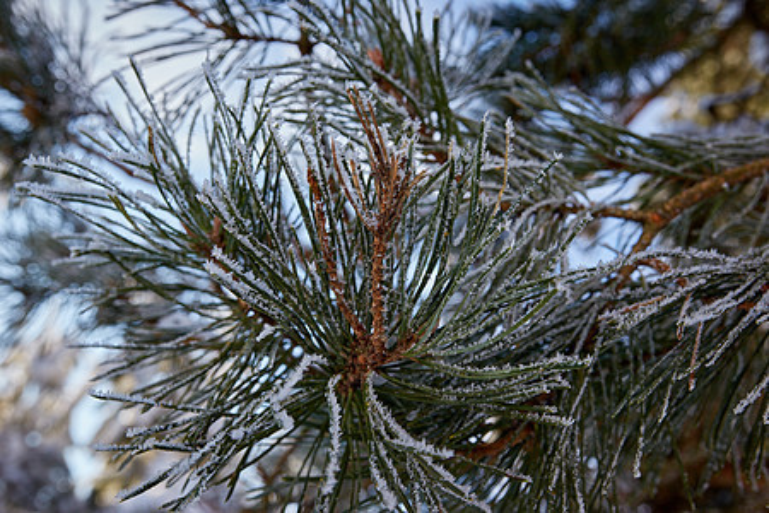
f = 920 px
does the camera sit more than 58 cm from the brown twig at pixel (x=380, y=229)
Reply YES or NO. NO
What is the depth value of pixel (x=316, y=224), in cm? 27.7
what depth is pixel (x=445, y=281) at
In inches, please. 10.8
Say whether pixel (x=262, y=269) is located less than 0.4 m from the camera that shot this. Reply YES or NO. YES
